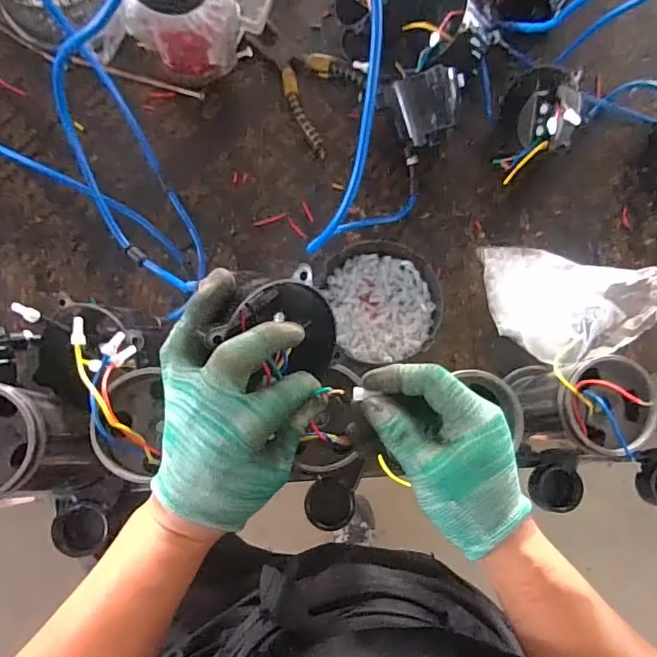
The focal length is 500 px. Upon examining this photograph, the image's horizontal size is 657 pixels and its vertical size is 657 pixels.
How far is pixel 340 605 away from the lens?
38.9cm

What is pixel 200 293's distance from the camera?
0.330 meters

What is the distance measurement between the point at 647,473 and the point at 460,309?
0.988 feet

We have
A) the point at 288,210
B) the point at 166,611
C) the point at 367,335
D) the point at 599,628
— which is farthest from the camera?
the point at 288,210

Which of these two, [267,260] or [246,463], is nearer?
[246,463]

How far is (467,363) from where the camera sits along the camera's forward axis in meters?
0.595

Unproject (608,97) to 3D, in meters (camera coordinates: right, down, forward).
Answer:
(0.378, -0.302, 0.666)

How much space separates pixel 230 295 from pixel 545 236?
47.2cm

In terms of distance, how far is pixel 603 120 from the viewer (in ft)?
2.139

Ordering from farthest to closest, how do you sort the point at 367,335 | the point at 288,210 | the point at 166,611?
the point at 288,210, the point at 367,335, the point at 166,611

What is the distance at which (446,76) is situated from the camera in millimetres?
593

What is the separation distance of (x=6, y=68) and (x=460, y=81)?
53.2 centimetres

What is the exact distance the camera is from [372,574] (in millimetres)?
467

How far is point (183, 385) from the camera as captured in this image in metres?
0.325

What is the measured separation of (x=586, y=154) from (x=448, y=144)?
0.608 feet

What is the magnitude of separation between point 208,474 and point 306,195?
16.54 inches

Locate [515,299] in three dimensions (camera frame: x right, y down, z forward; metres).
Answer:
(0.222, -0.030, 0.566)

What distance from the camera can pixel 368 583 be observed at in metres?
0.439

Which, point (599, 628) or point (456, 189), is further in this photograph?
point (456, 189)

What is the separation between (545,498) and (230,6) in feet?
2.114

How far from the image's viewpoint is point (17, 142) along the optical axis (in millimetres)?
654

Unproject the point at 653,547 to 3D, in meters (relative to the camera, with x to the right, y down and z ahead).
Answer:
(0.966, 0.649, 1.289)

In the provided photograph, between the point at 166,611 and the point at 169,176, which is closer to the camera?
the point at 166,611
